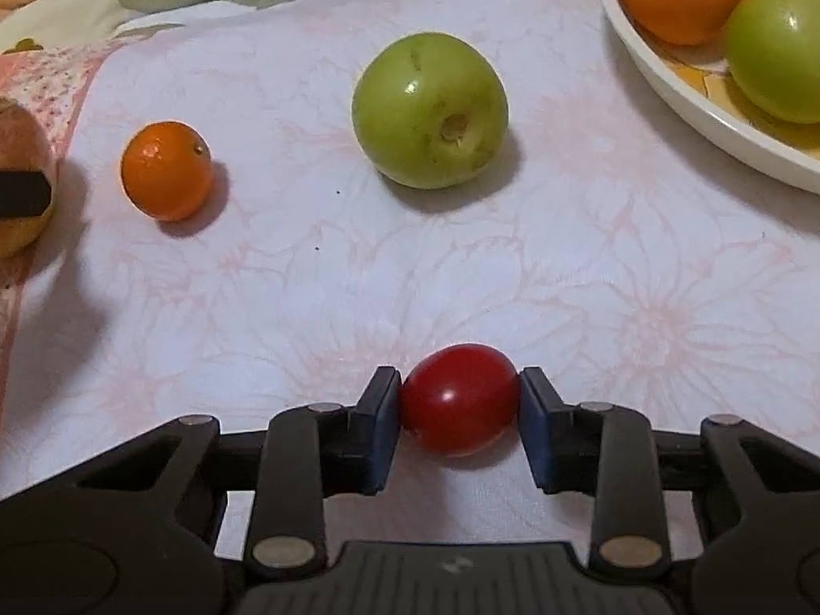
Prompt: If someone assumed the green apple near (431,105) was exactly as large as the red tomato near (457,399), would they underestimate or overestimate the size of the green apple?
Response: underestimate

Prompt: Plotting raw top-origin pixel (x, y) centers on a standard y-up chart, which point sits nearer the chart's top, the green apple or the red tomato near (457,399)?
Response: the red tomato

